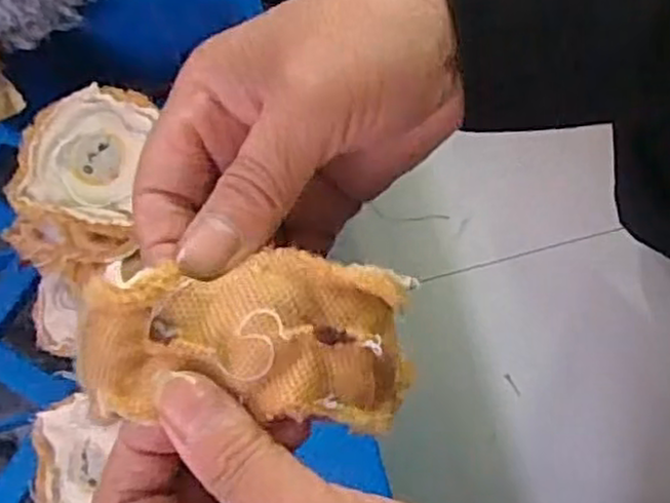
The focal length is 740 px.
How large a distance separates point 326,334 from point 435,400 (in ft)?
1.525

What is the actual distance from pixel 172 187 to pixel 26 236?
298 millimetres

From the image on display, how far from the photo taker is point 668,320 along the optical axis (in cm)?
61.6

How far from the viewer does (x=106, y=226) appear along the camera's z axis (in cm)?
44.5

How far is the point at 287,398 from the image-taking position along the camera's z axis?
185 millimetres

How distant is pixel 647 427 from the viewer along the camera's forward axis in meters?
0.611

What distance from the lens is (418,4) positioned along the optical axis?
20.7cm

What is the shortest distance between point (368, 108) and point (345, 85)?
0.010 meters

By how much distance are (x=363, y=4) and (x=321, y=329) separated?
0.091 meters

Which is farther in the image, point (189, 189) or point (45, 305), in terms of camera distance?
point (45, 305)

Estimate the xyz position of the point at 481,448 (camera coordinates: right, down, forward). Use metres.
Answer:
(0.125, 0.167, 0.621)

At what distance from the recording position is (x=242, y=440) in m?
0.184

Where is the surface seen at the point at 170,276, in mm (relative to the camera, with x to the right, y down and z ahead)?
(-42, 6, 190)

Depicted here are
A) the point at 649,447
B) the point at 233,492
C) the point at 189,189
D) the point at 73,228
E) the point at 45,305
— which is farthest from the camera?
the point at 649,447

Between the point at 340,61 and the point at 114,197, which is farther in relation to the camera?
the point at 114,197

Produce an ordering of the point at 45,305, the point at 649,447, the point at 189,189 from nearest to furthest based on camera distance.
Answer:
the point at 189,189 → the point at 45,305 → the point at 649,447

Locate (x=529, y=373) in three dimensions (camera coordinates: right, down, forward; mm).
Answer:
(170, 106, 633)

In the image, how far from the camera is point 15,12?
505 mm

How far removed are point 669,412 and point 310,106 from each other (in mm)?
537

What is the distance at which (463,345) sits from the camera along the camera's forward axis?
638 mm

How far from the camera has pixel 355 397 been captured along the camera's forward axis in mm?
193

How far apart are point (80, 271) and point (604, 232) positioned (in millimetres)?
438

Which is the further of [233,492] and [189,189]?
[189,189]
